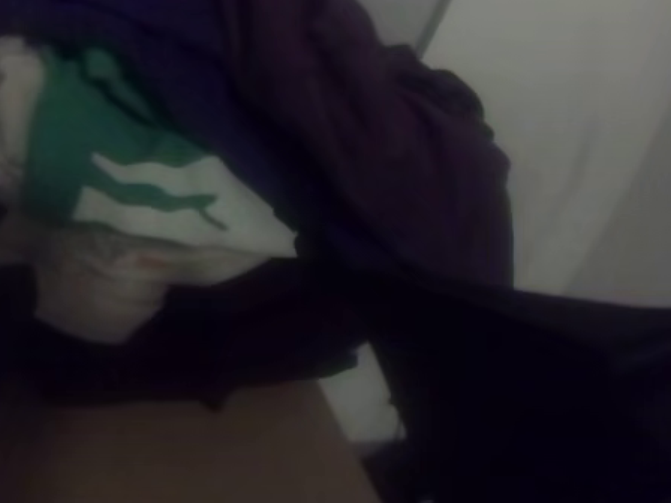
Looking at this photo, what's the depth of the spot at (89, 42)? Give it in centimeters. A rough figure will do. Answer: ~18 centimeters.
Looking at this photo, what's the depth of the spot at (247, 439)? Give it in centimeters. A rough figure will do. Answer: ~28 centimeters.
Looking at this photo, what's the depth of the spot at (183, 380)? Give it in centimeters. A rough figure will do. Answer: ~23 centimeters.
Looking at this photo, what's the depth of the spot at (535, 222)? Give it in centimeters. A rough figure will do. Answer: ~123 centimeters.
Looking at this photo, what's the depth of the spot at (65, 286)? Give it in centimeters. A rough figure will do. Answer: ~18 centimeters.
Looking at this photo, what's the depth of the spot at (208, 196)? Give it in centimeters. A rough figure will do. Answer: ~21 centimeters.
